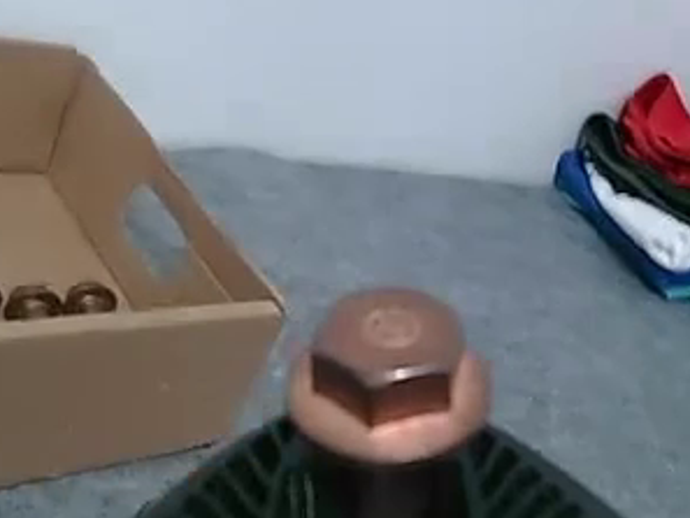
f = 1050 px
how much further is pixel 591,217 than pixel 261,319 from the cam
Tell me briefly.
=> Around 36.1 cm deeper.
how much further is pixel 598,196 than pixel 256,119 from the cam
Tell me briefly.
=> Around 9.5 cm deeper.
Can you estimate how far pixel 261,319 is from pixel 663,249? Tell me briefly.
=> About 38.1 cm.
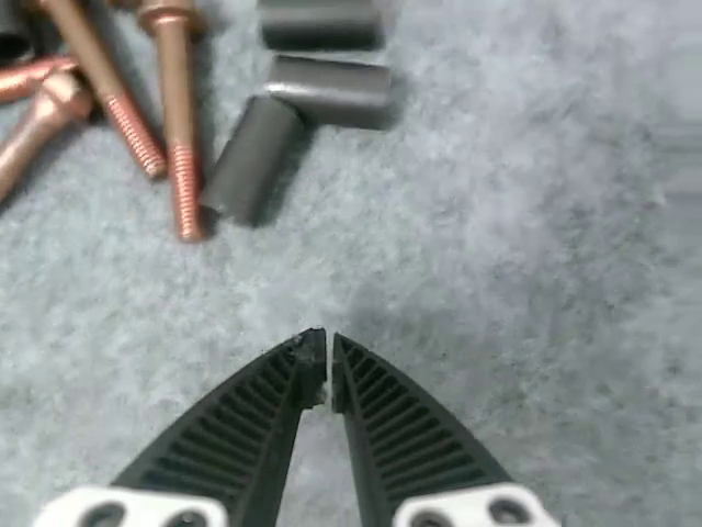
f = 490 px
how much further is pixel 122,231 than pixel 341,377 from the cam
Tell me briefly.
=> Around 3.2 cm deeper.
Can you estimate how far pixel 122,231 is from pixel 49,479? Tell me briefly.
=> About 7.4 cm.
